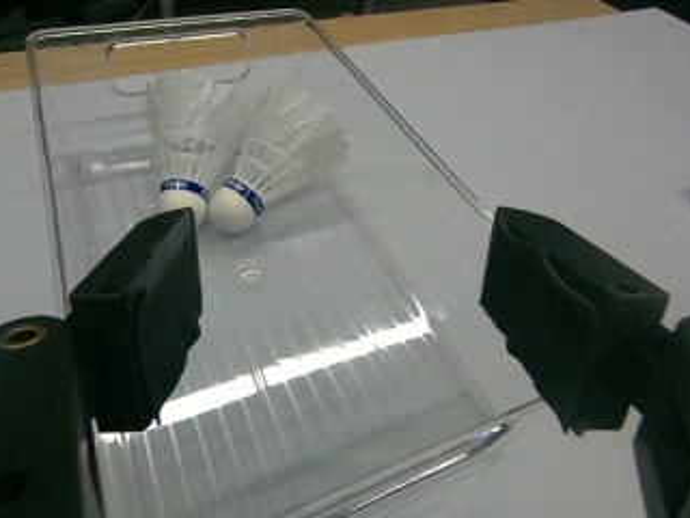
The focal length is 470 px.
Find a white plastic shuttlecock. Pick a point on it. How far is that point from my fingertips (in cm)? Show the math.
Where the fingertips would meet: at (352, 267), depth ≈ 11.2 cm
White plastic shuttlecock: at (296, 145), depth ≈ 24.9 cm
Ahead = object depth − fingertip depth = 24.9 − 11.2 = 13.7 cm
Right of the fingertips ≈ -1.7 cm
Down from the fingertips ≈ -6.2 cm
Distance = √(ahead² + right² + down²) = √(13.7² + (-1.7)² + (-6.2)²) = 15.1 cm
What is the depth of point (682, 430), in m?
0.060
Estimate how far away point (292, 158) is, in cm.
25.0
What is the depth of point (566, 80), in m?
0.428
